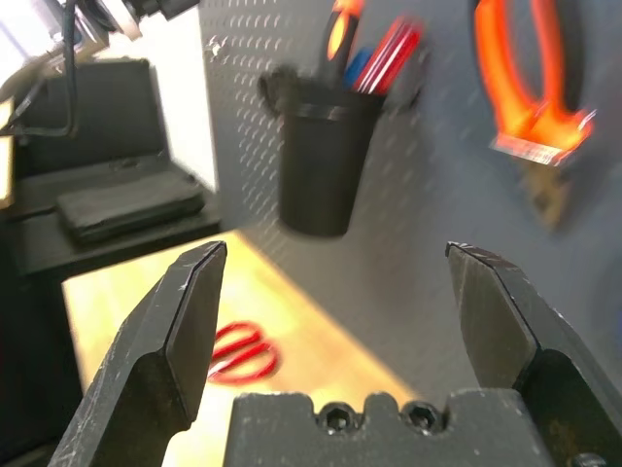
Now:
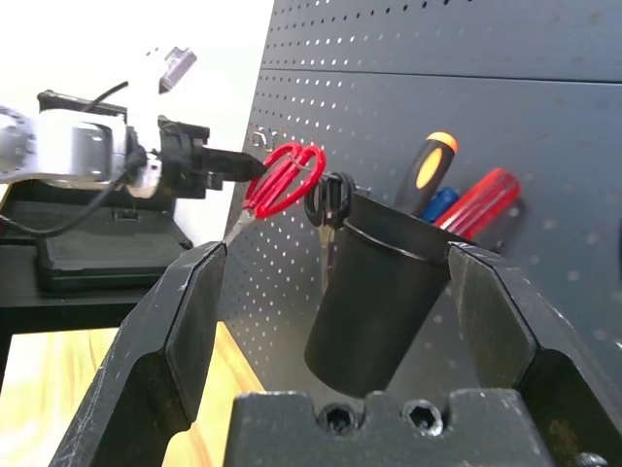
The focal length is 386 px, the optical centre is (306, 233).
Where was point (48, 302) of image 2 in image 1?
[82, 255]
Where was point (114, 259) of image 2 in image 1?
[126, 205]
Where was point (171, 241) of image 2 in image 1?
[175, 177]
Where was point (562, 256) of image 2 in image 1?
[459, 84]
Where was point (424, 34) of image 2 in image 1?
out of view
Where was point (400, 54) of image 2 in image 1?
out of view
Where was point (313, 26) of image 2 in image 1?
out of view
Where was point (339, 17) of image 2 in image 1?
out of view
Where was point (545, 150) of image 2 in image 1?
out of view
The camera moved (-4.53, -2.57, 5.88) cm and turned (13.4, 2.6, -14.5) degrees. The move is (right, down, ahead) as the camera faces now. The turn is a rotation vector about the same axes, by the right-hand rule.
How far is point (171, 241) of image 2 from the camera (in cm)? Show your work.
Match in image 1: (175, 177)
Lens distortion: small
With the camera's turn undone = (175, 177) rotated by (-13.4, -2.6, 14.5) degrees = (165, 233)
Disparity in y = 233 - 241 = -8 px, too small to triangulate
Estimated depth ≈ 106.0 cm
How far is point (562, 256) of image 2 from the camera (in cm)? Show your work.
Match in image 1: (459, 84)
Lens distortion: small
With the camera's turn undone = (459, 84) rotated by (-13.4, -2.6, 14.5) degrees = (452, 219)
Disparity in x = 452 - 562 = -110 px
Pixels from centre = 452 - 306 = 146 px
Depth = (focal length * move right - pixels from centre * move ahead) / disparity = (386 * (-4.53) - 146 * 5.88) / (-110) = (-1748.58 - 858.48) / (-110) = -2607.06 / (-110) = 23.7 cm
